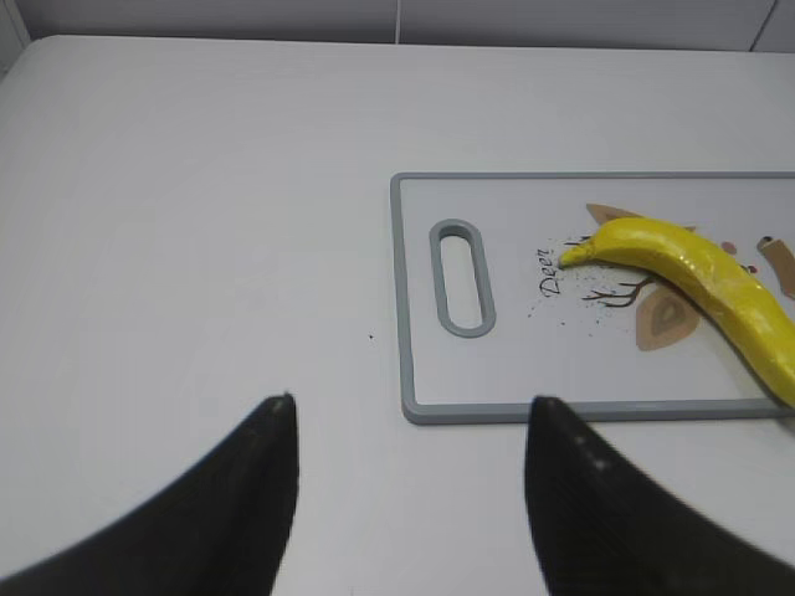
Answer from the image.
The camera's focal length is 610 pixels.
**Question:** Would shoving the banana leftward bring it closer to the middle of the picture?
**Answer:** yes

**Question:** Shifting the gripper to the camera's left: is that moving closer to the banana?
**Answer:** no

